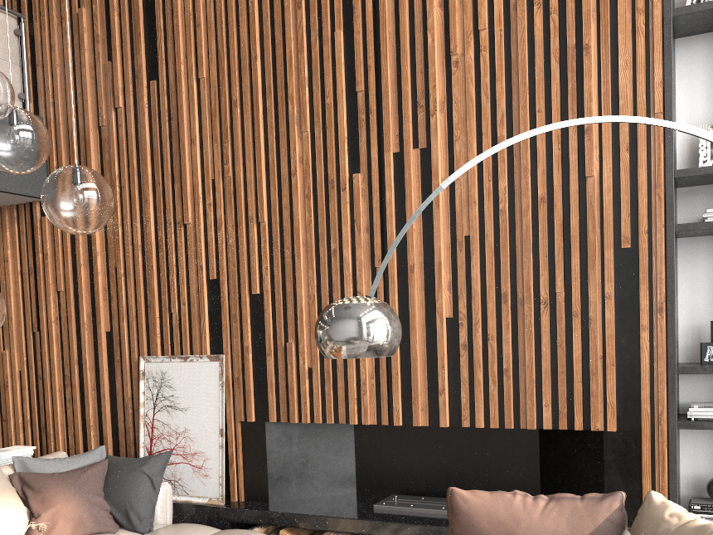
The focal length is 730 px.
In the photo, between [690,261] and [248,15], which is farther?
[248,15]

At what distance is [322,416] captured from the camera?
451 cm

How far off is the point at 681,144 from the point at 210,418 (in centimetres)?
333

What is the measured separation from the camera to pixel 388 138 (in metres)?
4.38

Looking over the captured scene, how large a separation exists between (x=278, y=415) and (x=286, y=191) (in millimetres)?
1435

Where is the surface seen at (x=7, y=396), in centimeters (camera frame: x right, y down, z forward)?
(-276, 102, 571)

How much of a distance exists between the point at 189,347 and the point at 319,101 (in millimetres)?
1844

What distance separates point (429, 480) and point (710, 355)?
6.15ft

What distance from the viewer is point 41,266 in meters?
5.62

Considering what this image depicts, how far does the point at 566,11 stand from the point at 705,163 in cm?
109

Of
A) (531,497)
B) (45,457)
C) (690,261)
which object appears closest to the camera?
(531,497)

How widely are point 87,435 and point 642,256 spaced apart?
13.3ft

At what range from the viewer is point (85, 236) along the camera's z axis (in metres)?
5.44

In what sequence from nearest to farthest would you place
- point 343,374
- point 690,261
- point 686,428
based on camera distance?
point 686,428 → point 690,261 → point 343,374

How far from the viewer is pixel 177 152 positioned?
509 centimetres

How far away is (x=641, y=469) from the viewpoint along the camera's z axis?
368 cm

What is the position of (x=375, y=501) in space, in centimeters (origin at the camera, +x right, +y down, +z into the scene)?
(12, 152, 459)

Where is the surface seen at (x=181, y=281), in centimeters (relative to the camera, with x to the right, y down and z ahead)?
(-120, 10, 503)

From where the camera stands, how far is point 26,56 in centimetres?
576

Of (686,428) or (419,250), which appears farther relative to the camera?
(419,250)

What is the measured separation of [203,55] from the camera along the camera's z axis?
5.02 metres

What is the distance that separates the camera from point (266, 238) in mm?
4735

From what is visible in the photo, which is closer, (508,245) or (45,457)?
(508,245)
